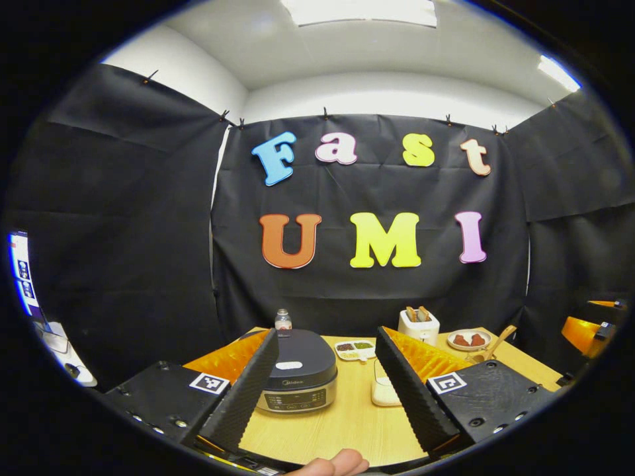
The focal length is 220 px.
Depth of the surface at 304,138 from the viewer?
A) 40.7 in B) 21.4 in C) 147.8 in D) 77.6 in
A)
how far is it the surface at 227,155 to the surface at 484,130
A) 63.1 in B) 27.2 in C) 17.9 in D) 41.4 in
A)
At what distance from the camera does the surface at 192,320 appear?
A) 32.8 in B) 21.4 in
A)
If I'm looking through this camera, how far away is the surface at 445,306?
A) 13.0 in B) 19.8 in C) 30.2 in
C)
